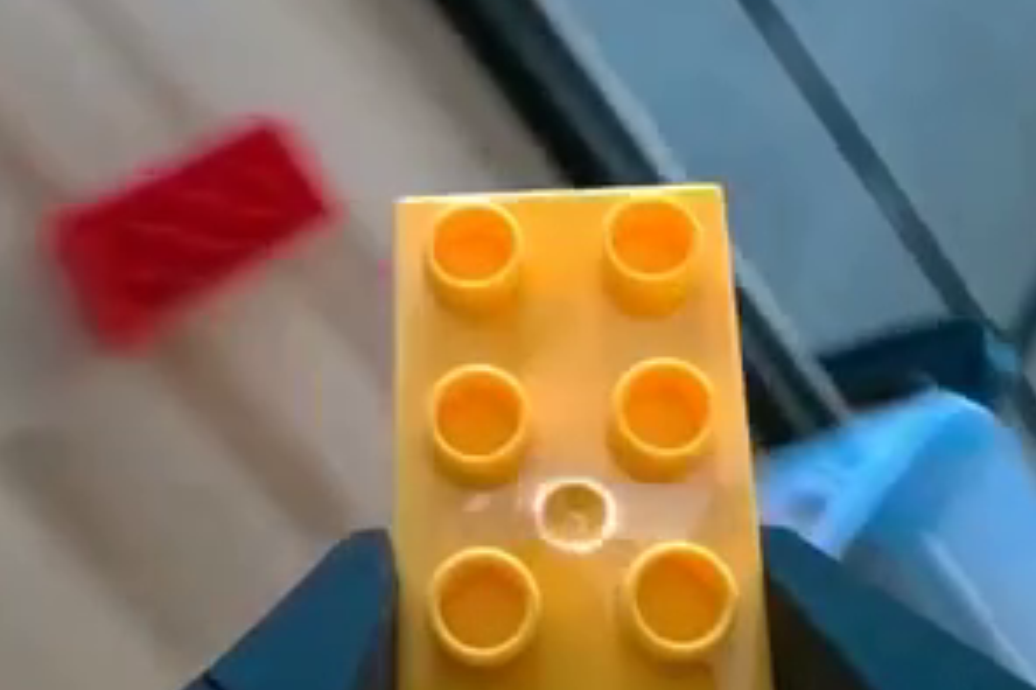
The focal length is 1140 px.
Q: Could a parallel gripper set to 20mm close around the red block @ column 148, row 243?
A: no
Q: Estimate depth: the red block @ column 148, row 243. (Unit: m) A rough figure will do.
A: about 0.26m
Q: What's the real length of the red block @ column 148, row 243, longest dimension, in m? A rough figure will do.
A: about 0.07m
